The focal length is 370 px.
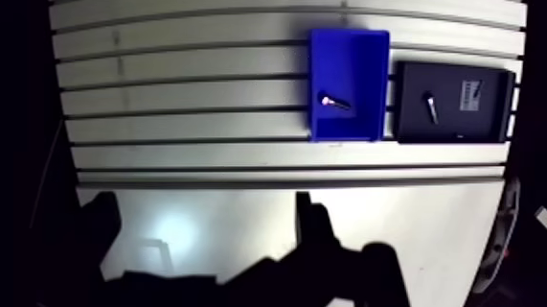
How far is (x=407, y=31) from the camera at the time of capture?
508 mm

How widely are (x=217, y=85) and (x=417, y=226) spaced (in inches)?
16.75

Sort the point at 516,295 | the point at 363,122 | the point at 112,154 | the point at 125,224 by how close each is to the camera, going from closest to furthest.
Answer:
the point at 363,122 < the point at 112,154 < the point at 125,224 < the point at 516,295

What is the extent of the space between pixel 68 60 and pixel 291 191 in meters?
0.434

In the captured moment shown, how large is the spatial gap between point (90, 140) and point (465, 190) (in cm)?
66.7

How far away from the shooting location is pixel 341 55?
522 millimetres

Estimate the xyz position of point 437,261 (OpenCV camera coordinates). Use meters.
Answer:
(0.326, 0.213, 0.656)

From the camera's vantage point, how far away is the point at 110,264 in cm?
66.8

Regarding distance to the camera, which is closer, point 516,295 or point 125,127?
point 125,127

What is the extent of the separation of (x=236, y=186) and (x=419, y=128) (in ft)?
1.029

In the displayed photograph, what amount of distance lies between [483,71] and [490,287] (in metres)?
2.028

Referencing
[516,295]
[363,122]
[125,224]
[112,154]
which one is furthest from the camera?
[516,295]

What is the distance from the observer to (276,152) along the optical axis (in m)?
0.584

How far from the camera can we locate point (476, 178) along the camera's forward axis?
0.598 meters

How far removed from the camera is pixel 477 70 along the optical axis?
51.9cm

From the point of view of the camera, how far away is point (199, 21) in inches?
19.94

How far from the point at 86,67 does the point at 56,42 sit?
2.94 inches

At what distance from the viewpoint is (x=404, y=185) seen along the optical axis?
59.5cm

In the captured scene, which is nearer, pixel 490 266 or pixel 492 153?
pixel 492 153

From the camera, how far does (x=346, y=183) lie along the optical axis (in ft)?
1.962

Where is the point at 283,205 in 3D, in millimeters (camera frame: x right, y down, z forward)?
(16, 87, 607)

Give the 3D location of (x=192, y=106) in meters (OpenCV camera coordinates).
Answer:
(-0.125, -0.072, 0.555)
